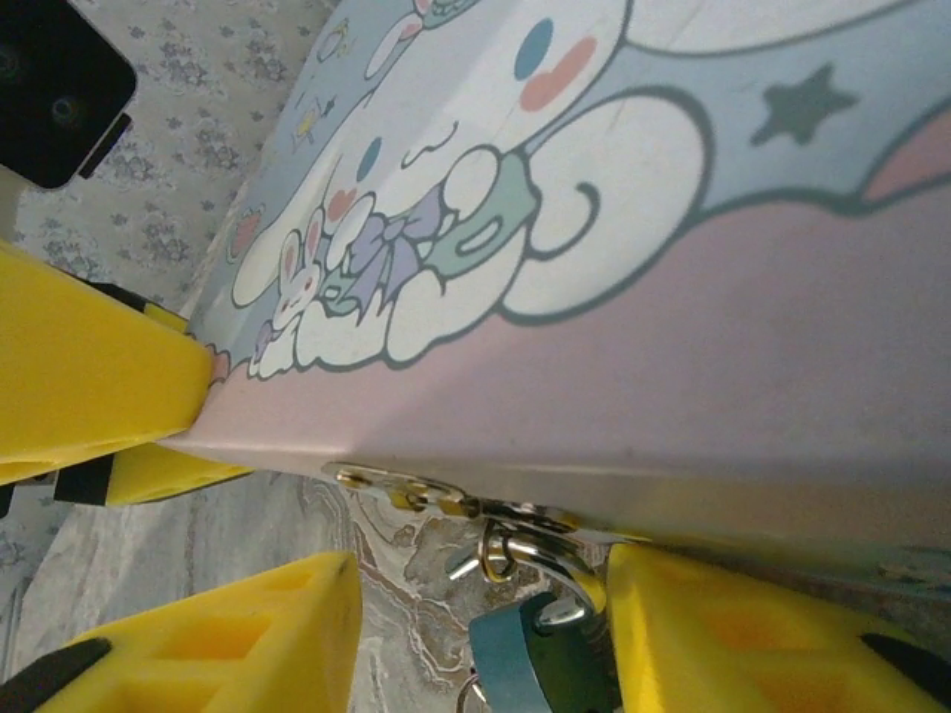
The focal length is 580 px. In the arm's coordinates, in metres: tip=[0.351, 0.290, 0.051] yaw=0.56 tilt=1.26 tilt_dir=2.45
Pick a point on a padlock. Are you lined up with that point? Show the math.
Padlock: pixel (525, 663)
Spot straight below the gripper: (541, 595)
Offset right in the image: about -0.004 m
Offset up in the image: about -0.010 m
Image right, in the arm's axes = (cos(yaw), sin(yaw)) = (cos(0.56), sin(0.56)) = (0.847, 0.531)
Image up, in the arm's axes = (-sin(yaw), cos(yaw)) = (-0.531, 0.847)
Move = offset right * image right + offset up * image up = -0.004 * (0.847, 0.531) + (-0.010) * (-0.531, 0.847) = (0.002, -0.011) m
Target = tip + move = (0.351, 0.290) + (0.002, -0.011) = (0.353, 0.279) m
Distance to move = sqrt(0.002^2 + (-0.011)^2) = 0.011 m
Lined up (within 0.02 m)? 0.011 < 0.02, so yes
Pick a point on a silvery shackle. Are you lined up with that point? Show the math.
Silvery shackle: pixel (553, 569)
Spot straight below the gripper: (541, 595)
Offset right in the image: about 0.018 m
Offset up in the image: about -0.004 m
Image right, in the arm's axes = (cos(yaw), sin(yaw)) = (cos(0.56), sin(0.56)) = (0.847, 0.531)
Image up, in the arm's axes = (-sin(yaw), cos(yaw)) = (-0.531, 0.847)
Move = offset right * image right + offset up * image up = 0.018 * (0.847, 0.531) + (-0.004) * (-0.531, 0.847) = (0.017, 0.006) m
Target = tip + move = (0.351, 0.290) + (0.017, 0.006) = (0.368, 0.296) m
Distance to move = sqrt(0.017^2 + 0.006^2) = 0.018 m
Lined up (within 0.02 m)? 0.018 < 0.02, so yes
